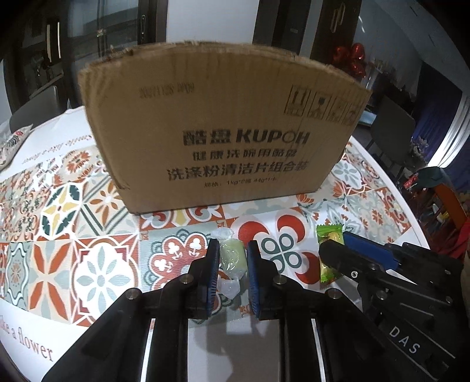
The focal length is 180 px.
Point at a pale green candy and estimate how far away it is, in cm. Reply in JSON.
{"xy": [232, 249], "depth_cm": 12.3}
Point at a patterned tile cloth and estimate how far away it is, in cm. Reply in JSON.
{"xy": [80, 230], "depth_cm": 15.2}
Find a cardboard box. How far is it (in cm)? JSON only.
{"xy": [191, 124], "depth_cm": 10.9}
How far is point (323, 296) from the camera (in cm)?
6.7
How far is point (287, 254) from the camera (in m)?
0.169
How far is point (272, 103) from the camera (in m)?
0.108
